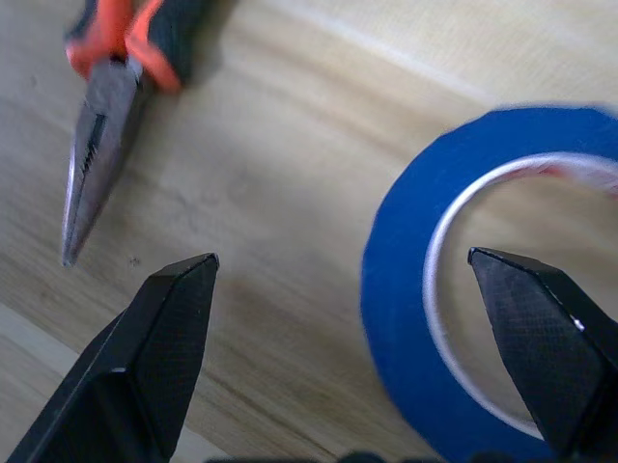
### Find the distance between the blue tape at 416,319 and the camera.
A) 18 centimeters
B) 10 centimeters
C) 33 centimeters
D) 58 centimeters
B

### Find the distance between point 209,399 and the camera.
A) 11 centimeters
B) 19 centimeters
A

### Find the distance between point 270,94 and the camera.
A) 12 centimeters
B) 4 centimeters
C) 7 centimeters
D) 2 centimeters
A

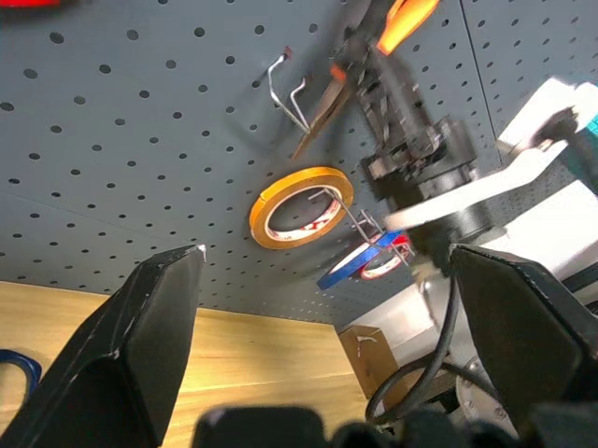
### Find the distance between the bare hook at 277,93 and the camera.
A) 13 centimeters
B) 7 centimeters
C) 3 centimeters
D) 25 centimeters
D

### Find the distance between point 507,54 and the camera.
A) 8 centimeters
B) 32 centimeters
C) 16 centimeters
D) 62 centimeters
B

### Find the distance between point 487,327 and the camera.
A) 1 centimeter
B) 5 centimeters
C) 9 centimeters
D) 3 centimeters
C

